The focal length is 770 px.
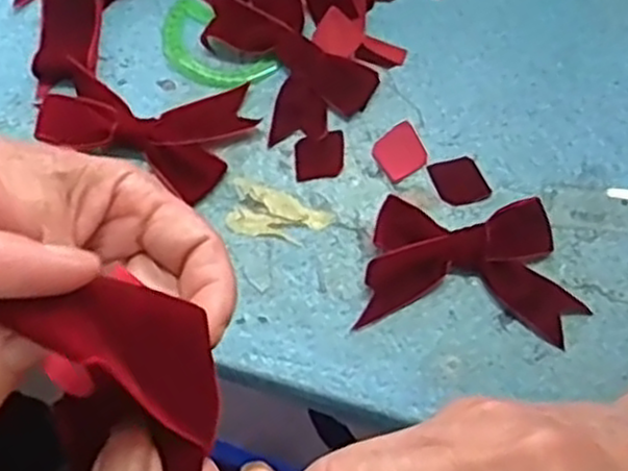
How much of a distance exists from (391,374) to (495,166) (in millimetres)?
160

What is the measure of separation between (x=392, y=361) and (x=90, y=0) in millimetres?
338

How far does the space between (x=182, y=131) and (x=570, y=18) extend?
0.30 meters

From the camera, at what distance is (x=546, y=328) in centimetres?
47.8

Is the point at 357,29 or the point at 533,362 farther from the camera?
the point at 357,29

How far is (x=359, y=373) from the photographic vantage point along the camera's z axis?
47.7 cm

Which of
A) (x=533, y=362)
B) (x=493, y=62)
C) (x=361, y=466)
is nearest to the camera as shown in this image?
(x=361, y=466)

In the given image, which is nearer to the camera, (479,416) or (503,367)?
(479,416)

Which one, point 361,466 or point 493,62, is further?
point 493,62

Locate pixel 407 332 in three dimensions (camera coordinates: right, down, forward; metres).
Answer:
(0.060, 0.061, 0.485)

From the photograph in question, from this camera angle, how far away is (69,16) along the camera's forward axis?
0.56m

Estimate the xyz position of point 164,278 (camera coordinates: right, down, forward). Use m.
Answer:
(-0.050, 0.014, 0.269)

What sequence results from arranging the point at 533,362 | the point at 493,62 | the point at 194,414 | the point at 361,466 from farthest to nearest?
the point at 493,62, the point at 533,362, the point at 194,414, the point at 361,466

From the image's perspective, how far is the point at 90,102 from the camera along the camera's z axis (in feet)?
1.77

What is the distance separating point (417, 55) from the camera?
55.7 centimetres

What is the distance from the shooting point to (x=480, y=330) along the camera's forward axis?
483 mm

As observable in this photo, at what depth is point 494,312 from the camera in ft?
1.59

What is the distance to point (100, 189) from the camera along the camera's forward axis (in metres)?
0.27

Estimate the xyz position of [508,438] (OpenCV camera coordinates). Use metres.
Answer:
(0.048, 0.050, 0.189)

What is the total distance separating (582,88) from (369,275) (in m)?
0.21

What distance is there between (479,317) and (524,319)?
28 mm

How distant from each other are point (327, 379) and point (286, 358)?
0.03 m

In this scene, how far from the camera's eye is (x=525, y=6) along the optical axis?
1.868 ft
